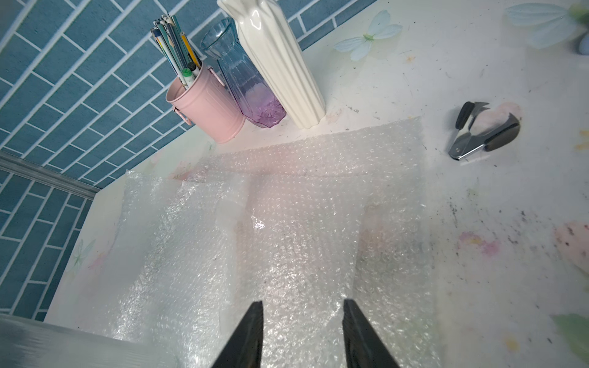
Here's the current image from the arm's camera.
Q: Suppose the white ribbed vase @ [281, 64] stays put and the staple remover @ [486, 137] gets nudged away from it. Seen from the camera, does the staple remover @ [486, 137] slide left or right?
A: Right
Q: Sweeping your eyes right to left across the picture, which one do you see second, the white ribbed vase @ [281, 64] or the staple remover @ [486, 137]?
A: The white ribbed vase
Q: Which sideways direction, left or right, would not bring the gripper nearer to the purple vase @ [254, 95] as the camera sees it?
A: Right
